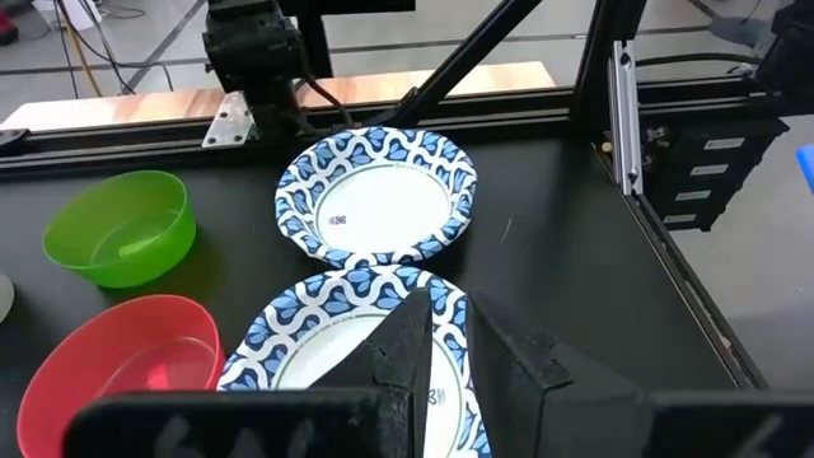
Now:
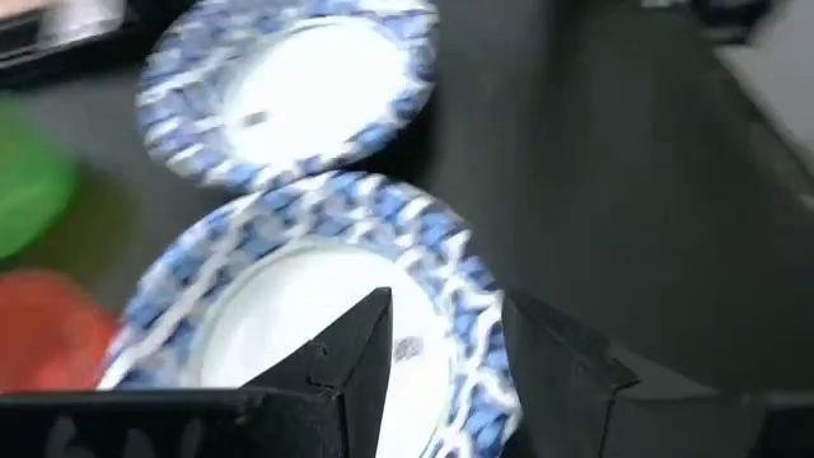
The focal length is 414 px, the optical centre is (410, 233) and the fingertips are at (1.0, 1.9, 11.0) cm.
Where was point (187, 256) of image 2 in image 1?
[289, 303]
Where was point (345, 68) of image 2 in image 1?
[406, 197]
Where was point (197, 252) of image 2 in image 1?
[296, 301]
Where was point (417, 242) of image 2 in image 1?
[450, 321]
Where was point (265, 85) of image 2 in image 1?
[349, 199]
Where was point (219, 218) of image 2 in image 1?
[316, 281]
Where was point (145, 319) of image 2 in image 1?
[254, 341]
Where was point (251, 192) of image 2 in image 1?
[341, 268]
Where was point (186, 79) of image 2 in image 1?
[297, 186]
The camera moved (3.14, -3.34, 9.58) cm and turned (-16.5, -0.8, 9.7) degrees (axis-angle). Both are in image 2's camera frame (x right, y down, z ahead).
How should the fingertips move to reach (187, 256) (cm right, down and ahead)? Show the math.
Match in image 1: (289, 303)
Lens distortion: small
With the camera's turn undone = (289, 303) rotated by (16.5, 0.8, -9.7) degrees = (300, 202)
Disparity in x = 300 - 187 = 113 px
Pixels from centre = 300 - 410 = -110 px
Depth = (focal length * move right - pixels from centre * move ahead) / disparity = (414 * 3.14 - (-110) * 9.58) / 113 = (1299.96 - (-1053.8)) / 113 = 2353.76 / 113 = 20.8 cm
Right of the camera = (x - centre x) * depth / focal length = (187 - 410) * 20.8 / 414 = -11.2 cm
Down from the camera = (y - centre y) * depth / focal length = (256 - 233) * 20.8 / 414 = 1.2 cm
From the fingertips = (right, down, depth) - fingertips = (-11.2, 1.2, 20.8) - (1.0, 1.9, 11.0) = (-12.2, -0.7, 9.8) cm
If I closed now, would that point be between the fingertips? no
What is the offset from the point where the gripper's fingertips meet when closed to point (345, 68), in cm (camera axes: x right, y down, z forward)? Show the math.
Match in image 1: (406, 197)
Lens distortion: small
With the camera's turn undone = (406, 197) rotated by (16.5, 0.8, -9.7) degrees = (395, 72)
Disparity in x = 395 - 345 = 50 px
Pixels from centre = 395 - 410 = -15 px
Depth = (focal length * move right - pixels from centre * move ahead) / disparity = (414 * 3.14 - (-15) * 9.58) / 50 = (1299.96 - (-143.7)) / 50 = 1443.66 / 50 = 28.9 cm
Right of the camera = (x - centre x) * depth / focal length = (345 - 410) * 28.9 / 414 = -4.5 cm
Down from the camera = (y - centre y) * depth / focal length = (68 - 233) * 28.9 / 414 = -11.5 cm
From the fingertips = (right, down, depth) - fingertips = (-4.5, -11.5, 28.9) - (1.0, 1.9, 11.0) = (-5.5, -13.4, 17.9) cm
If I closed now, would that point be between the fingertips? no
